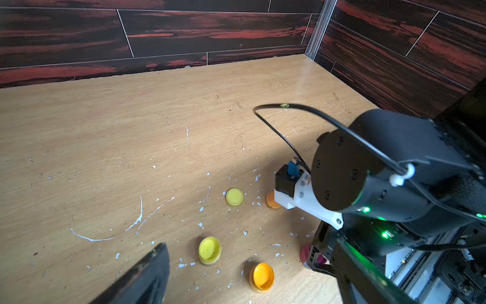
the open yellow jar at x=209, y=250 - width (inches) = 1.3
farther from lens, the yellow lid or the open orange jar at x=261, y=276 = yellow lid
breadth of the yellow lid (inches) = 1.4
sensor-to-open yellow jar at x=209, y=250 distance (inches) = 9.8
